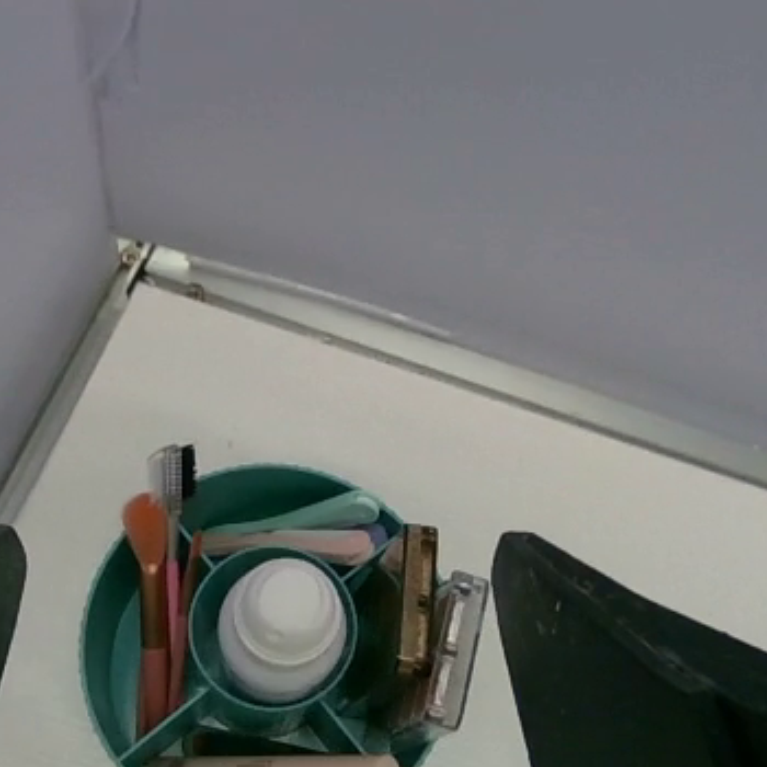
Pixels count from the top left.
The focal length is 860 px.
Which is nearer to the camera, would you say: the orange brush located at [145, 518] or the white bottle?

It looks like the white bottle is nearer.

Is the white bottle small enough across to fit a 80mm opening?

yes

